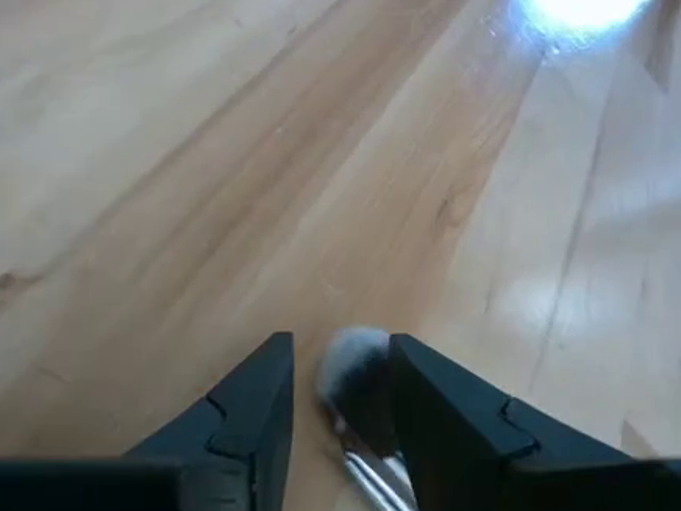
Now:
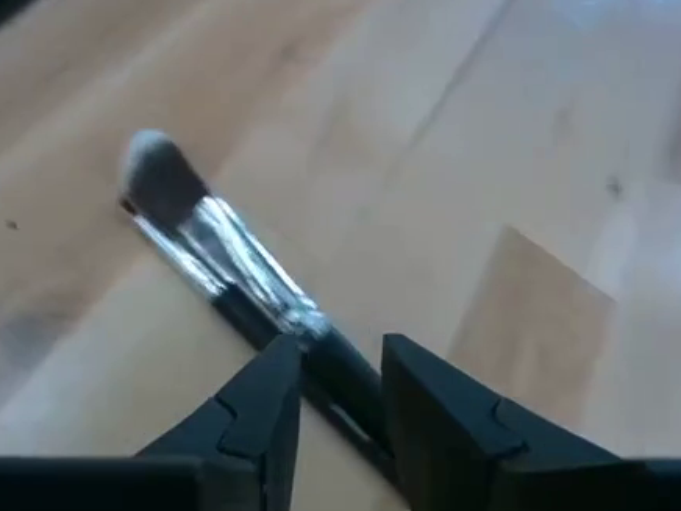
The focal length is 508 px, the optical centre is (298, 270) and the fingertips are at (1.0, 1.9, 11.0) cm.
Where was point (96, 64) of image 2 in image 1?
[269, 218]
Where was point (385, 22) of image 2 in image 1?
[513, 175]
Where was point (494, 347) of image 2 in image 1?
out of view
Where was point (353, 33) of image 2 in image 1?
[492, 188]
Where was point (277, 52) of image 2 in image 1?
[435, 211]
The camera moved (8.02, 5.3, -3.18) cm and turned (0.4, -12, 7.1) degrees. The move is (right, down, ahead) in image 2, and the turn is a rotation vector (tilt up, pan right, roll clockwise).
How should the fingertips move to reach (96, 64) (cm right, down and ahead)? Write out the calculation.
Same point in image 1: (269, 218)
Lens distortion: small
Without the rotation = (269, 218) rotated by (-0.4, 12, -7.1) degrees = (370, 219)
Disparity in x = 370 - 96 = 274 px
Pixels from centre = 370 - 298 = 72 px
Depth = (focal length × move right - pixels from centre × move ahead) / disparity = (508 × 8.02 - 72 × (-3.18)) / 274 = (4074.16 - (-228.96)) / 274 = 4303.12 / 274 = 15.7 cm
Right of the camera = (x - centre x) × depth / focal length = (96 - 298) × 15.7 / 508 = -6.2 cm
Down from the camera = (y - centre y) × depth / focal length = (64 - 270) × 15.7 / 508 = -6.4 cm
Offset = (right, down, depth) - fingertips = (-6.2, -6.4, 15.7) - (1.0, 1.9, 11.0) = (-7.2, -8.3, 4.7) cm
If I closed now, would that point be between the fingertips? no
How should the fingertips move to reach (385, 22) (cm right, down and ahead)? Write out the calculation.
Same point in image 1: (513, 175)
Lens distortion: small
Without the rotation = (513, 175) rotated by (-0.4, 12, -7.1) degrees = (636, 132)
Disparity in x = 636 - 385 = 251 px
Pixels from centre = 636 - 298 = 338 px
Depth = (focal length × move right - pixels from centre × move ahead) / disparity = (508 × 8.02 - 338 × (-3.18)) / 251 = (4074.16 - (-1074.84)) / 251 = 5149 / 251 = 20.5 cm
Right of the camera = (x - centre x) × depth / focal length = (385 - 298) × 20.5 / 508 = 3.5 cm
Down from the camera = (y - centre y) × depth / focal length = (22 - 270) × 20.5 / 508 = -10.0 cm
Offset = (right, down, depth) - fingertips = (3.5, -10.0, 20.5) - (1.0, 1.9, 11.0) = (2.5, -11.9, 9.5) cm
If I closed now, would that point be between the fingertips? no
